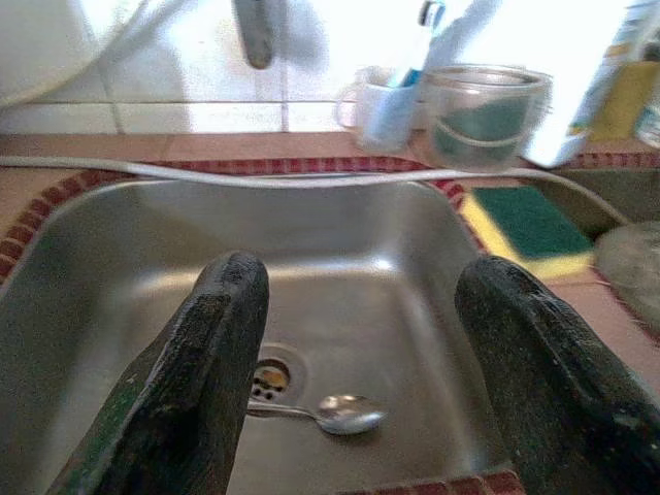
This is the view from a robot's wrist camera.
The spoon at (335,414) and the point at (534,257) sit about 22.4 cm from each other.
Of the spoon at (335,414) and the point at (489,290), the lower depth value goes to the point at (489,290).
Looking through the camera, the point at (534,257) is about 32.1 cm away.
Measured in 3D, the distance from the point at (489,290) to the point at (526,157) is 43.3 cm.
Relative to the camera, the point at (121,329) sits at a depth of 43.9 cm.
When the point at (558,364) and the point at (52,391) are compared by distance to the camera, the closer is the point at (558,364).
The point at (486,121) lies at roughly 39.3 cm from the camera.
The point at (526,157) sits 46.6 cm from the camera.
